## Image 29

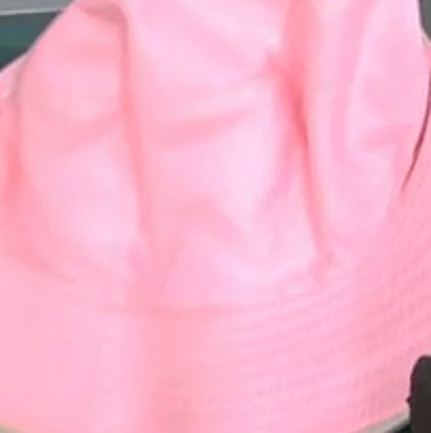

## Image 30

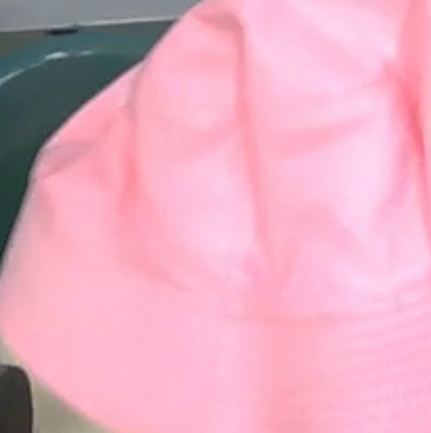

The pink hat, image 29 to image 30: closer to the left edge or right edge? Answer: right edge
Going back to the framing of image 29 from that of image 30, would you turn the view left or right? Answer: right
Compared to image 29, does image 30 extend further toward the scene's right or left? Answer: left
